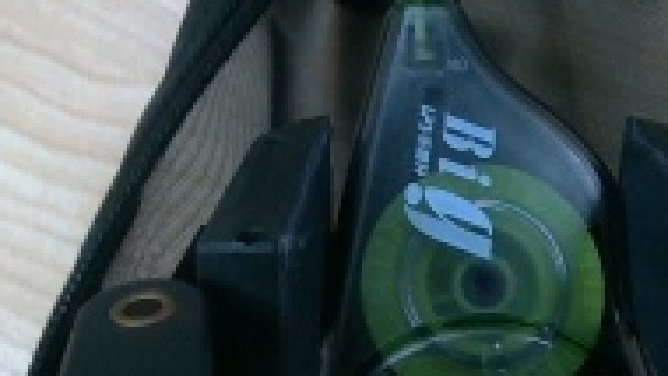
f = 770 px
For this image, determine the depth of point (5,79).
Answer:
18.8 cm.
What's the distance to point (114,79) from the camera position?
Answer:
18.4 cm.
Please tell me the depth of point (641,173) as seen from the camera.
Answer:
9.0 cm.
Which one is more in the foreground, point (33,318) or point (145,300)?
Answer:
Point (145,300).
Length of the straight line joining point (416,86) and point (641,173)?
Answer:
2.9 cm.
does point (416,86) sit further than 6.8 cm away from the lens
Answer:
Yes.
